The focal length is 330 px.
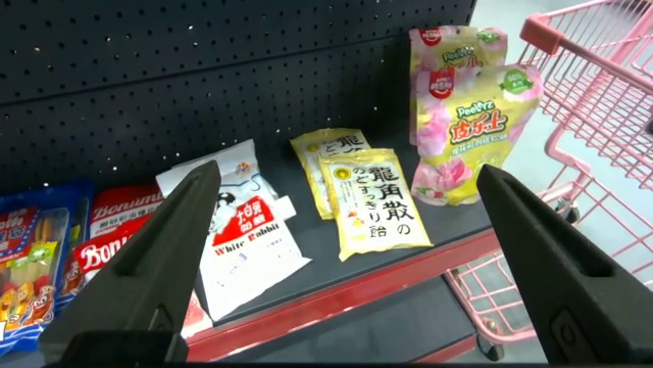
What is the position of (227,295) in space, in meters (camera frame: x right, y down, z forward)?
(-0.122, 0.129, 0.404)

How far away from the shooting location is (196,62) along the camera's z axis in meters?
0.456

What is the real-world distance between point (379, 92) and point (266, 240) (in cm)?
34.0

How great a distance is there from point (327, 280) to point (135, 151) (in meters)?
0.351

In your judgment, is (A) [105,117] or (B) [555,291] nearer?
(B) [555,291]

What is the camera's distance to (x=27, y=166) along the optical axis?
464 millimetres

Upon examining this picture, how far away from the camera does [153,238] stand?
8.8 centimetres

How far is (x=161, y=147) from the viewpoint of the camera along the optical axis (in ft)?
1.711

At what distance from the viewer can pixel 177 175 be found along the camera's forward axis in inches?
18.18

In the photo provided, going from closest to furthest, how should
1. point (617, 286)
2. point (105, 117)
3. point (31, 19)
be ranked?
1. point (617, 286)
2. point (31, 19)
3. point (105, 117)

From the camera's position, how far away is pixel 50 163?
47.3cm

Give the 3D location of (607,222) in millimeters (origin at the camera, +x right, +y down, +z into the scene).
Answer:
(1010, 117, 1206)

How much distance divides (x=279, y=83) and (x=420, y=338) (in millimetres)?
629

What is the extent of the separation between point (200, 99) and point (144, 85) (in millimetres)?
74

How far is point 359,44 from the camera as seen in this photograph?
52.6 centimetres

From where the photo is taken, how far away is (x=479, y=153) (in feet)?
1.553

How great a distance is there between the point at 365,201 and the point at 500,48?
1.123 feet

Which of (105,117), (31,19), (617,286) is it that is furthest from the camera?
(105,117)

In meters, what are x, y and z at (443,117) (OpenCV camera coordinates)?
(0.150, -0.094, 0.434)

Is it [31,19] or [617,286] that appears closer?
[617,286]

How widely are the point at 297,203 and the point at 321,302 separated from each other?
0.153 meters

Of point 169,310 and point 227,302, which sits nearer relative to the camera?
point 169,310

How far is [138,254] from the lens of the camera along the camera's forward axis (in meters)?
0.082
